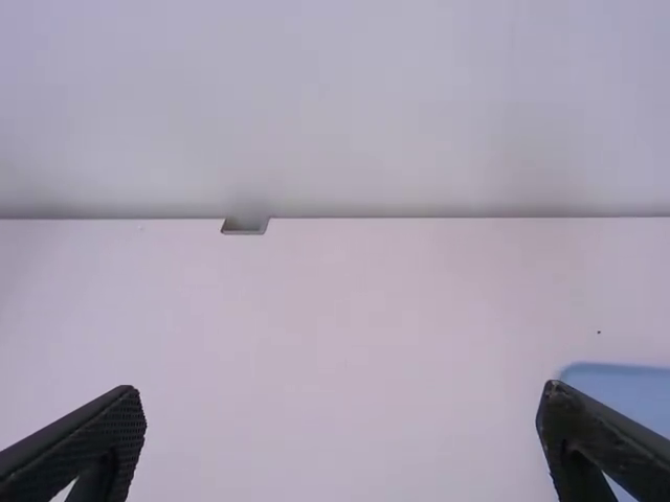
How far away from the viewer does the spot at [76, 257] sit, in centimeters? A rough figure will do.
57

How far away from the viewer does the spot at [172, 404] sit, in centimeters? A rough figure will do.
41

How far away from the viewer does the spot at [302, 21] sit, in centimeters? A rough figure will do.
40

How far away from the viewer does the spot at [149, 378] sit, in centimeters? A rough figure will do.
43

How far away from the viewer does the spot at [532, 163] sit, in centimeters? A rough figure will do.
48

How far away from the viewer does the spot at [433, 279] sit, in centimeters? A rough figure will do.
47

